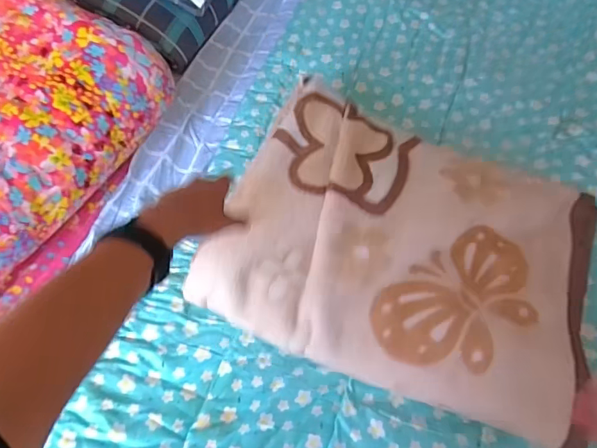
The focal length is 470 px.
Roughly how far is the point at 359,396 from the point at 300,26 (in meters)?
0.886

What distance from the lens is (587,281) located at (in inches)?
35.28

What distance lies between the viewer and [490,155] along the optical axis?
40.67 inches

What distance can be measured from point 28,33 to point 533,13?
1.177 meters

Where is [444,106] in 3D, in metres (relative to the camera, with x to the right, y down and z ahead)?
(0.320, -0.258, 1.092)

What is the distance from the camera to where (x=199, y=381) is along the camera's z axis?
783 mm

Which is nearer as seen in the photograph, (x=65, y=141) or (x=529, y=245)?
(x=65, y=141)

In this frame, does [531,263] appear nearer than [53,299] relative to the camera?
No

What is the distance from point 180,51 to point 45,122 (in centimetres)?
45.5

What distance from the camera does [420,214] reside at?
2.805ft

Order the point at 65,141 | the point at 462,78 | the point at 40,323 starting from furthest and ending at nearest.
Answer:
the point at 462,78 > the point at 65,141 > the point at 40,323

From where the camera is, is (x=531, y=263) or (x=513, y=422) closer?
(x=513, y=422)

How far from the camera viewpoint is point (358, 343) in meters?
0.754

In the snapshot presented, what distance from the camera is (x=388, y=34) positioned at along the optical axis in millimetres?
1192

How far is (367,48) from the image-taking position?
1.166 metres

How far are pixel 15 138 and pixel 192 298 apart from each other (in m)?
0.400

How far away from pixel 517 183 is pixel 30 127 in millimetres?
872

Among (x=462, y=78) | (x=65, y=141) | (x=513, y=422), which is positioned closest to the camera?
(x=513, y=422)

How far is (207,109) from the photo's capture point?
1098 millimetres

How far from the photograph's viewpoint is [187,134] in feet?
3.452

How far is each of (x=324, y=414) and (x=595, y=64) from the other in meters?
1.018

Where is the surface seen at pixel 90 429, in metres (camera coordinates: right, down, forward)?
(-0.326, 0.322, 0.696)

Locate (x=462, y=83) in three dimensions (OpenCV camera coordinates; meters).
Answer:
(0.366, -0.316, 1.116)
